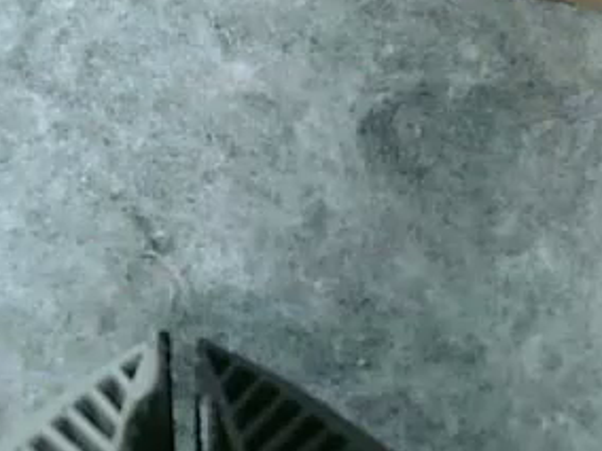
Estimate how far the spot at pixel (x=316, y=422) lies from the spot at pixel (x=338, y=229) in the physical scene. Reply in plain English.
The distance of the spot at pixel (x=338, y=229) from the spot at pixel (x=316, y=422) is about 2.1 inches.

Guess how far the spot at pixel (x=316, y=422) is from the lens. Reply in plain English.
The range from the camera to the spot at pixel (x=316, y=422) is 4.5 inches.

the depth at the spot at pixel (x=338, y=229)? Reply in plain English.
The range from the camera to the spot at pixel (x=338, y=229) is 6.4 inches.

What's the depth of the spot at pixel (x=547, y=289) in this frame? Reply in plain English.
The camera is separated from the spot at pixel (x=547, y=289) by 6.5 inches.

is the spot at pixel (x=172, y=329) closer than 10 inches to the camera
yes

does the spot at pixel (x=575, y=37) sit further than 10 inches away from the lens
no

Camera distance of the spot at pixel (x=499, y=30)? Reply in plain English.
From the lens, the spot at pixel (x=499, y=30) is about 6.9 inches away.

